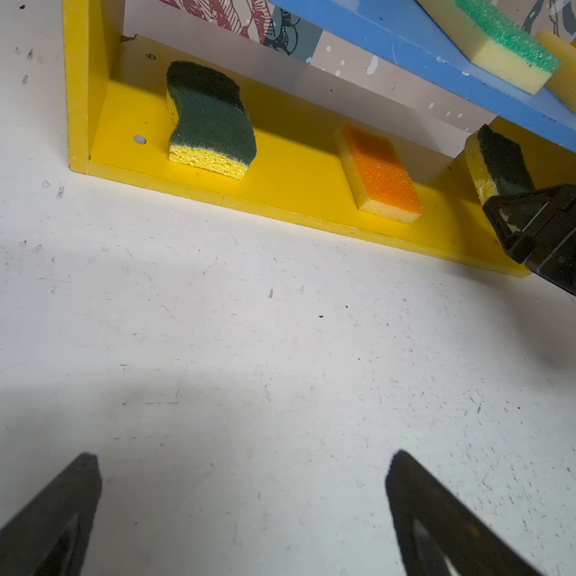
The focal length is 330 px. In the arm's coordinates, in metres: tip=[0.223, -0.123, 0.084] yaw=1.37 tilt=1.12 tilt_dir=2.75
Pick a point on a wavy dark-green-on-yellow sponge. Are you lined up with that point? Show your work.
Wavy dark-green-on-yellow sponge: pixel (212, 142)
Spot straight below the gripper: (177, 495)
Gap right in the image ~ -0.002 m
Gap up in the image ~ 0.216 m
Image right, in the arm's axes = (cos(yaw), sin(yaw)) = (cos(1.37), sin(1.37)) = (0.199, 0.980)
Image up, in the arm's axes = (-sin(yaw), cos(yaw)) = (-0.980, 0.199)
Move = gap right * image right + gap up * image up = -0.002 * (0.199, 0.980) + 0.216 * (-0.980, 0.199) = (-0.212, 0.041) m
New position = tip + move = (0.223, -0.123) + (-0.212, 0.041) = (0.011, -0.082) m
Length of the move = sqrt((-0.212)**2 + 0.041**2) = 0.216 m
Lined up (within 0.02 m)? 0.216 >= 0.02, so no
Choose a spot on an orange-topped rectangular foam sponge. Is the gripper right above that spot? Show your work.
Orange-topped rectangular foam sponge: pixel (382, 186)
Spot straight below the gripper: (177, 495)
Gap right in the image ~ 0.176 m
Gap up in the image ~ 0.248 m
Image right, in the arm's axes = (cos(yaw), sin(yaw)) = (cos(1.37), sin(1.37)) = (0.199, 0.980)
Image up, in the arm's axes = (-sin(yaw), cos(yaw)) = (-0.980, 0.199)
Move = gap right * image right + gap up * image up = 0.176 * (0.199, 0.980) + 0.248 * (-0.980, 0.199) = (-0.208, 0.222) m
New position = tip + move = (0.223, -0.123) + (-0.208, 0.222) = (0.015, 0.099) m
Length of the move = sqrt((-0.208)**2 + 0.222**2) = 0.304 m
Lined up (within 0.02 m)? 0.304 >= 0.02, so no
